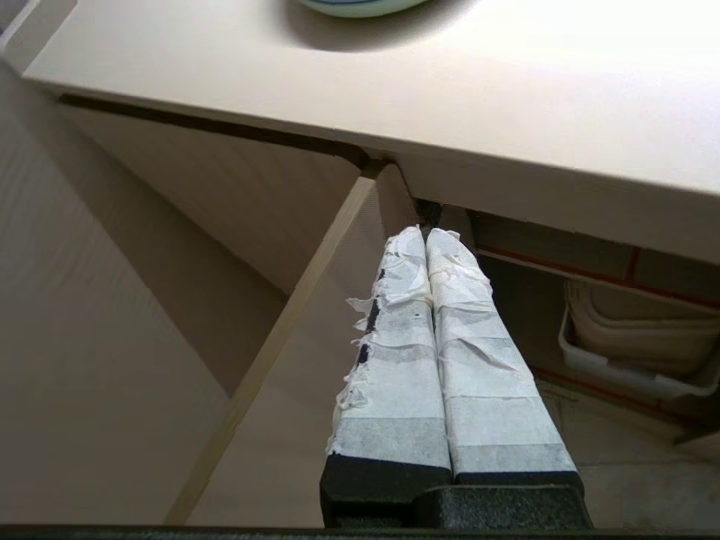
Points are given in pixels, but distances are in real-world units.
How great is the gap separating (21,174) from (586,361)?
94.8 cm

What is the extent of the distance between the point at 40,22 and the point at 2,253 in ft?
1.06

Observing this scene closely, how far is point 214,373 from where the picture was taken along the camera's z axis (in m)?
1.16

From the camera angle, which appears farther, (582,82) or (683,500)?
(683,500)

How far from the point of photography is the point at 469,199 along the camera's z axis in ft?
1.33

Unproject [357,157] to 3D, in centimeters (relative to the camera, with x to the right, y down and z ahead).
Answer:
(-0.2, -9.0, 39.1)

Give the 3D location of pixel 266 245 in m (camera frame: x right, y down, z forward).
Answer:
(-0.149, -0.039, 0.788)

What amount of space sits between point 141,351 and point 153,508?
1.475 ft

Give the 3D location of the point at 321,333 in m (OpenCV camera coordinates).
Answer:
(-0.030, 0.050, 0.385)

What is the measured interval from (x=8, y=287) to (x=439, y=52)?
0.71 meters

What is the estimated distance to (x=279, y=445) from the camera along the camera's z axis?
38.6cm

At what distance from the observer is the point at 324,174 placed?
17.05 inches

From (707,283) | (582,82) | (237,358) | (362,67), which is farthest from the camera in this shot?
(237,358)

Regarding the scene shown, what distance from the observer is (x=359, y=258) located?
39.4cm

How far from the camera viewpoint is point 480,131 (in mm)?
323

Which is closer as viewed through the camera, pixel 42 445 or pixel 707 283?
pixel 707 283

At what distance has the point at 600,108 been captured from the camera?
0.30 meters

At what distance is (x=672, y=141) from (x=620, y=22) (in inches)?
4.13

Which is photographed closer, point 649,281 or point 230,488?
point 230,488

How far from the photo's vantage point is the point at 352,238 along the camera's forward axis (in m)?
0.38

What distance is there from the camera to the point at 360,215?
1.230 ft

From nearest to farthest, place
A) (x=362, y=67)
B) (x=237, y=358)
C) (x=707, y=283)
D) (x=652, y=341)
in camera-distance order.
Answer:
1. (x=362, y=67)
2. (x=707, y=283)
3. (x=652, y=341)
4. (x=237, y=358)

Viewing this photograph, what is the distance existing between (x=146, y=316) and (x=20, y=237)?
27.4 centimetres
